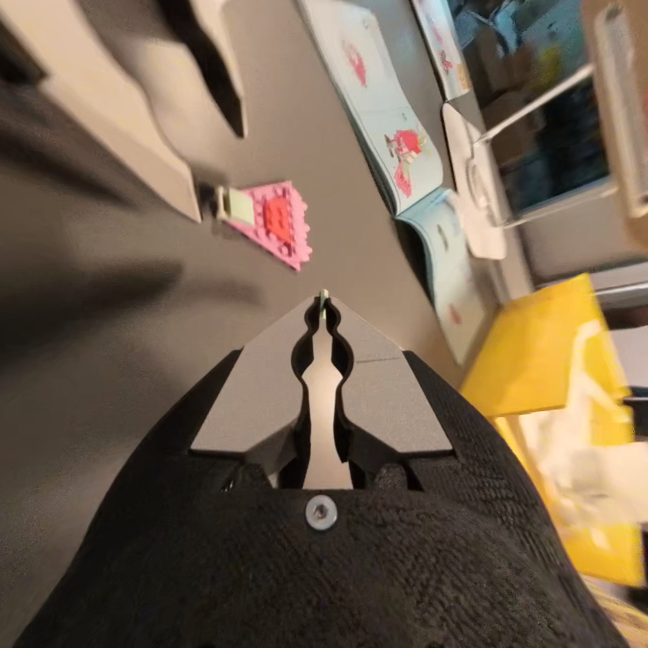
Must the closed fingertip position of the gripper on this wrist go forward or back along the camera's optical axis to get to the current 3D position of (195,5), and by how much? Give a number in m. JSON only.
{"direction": "back", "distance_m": 0.055}

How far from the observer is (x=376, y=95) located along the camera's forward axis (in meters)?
0.275

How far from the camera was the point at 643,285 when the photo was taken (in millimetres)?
3149

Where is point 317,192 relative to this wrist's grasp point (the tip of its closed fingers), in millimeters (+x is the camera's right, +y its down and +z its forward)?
(-5, -87, 54)

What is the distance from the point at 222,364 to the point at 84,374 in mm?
65

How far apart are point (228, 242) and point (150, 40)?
0.358ft

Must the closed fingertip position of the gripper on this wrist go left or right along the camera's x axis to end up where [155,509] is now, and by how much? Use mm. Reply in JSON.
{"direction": "left", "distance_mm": 33}

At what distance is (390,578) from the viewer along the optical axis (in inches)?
1.67

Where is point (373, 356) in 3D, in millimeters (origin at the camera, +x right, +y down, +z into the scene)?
(17, 11, 93)

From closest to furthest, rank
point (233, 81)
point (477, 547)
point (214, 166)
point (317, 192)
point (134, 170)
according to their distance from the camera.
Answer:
point (477, 547), point (134, 170), point (233, 81), point (214, 166), point (317, 192)

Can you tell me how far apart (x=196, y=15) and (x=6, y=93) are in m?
0.080

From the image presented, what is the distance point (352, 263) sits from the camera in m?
0.222

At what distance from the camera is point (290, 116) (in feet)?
0.654

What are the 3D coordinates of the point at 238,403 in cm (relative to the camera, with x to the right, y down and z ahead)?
(-2.4, 2.2, 7.7)

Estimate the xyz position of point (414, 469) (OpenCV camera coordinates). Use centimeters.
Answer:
(2.0, 3.2, 6.1)

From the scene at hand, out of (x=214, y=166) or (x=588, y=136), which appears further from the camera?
(x=588, y=136)

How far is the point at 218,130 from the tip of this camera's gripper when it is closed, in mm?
119

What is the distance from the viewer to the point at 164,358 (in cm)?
12.8

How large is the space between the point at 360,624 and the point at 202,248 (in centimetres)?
15.3

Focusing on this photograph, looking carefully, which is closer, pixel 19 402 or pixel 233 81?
pixel 19 402

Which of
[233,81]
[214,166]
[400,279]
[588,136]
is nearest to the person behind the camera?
[233,81]

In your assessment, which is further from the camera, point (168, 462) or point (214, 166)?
point (214, 166)

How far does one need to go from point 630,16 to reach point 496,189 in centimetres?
24.2

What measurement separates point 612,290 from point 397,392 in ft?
15.683

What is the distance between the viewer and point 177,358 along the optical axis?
131mm

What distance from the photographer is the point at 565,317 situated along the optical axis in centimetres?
32.0

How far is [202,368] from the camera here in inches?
5.43
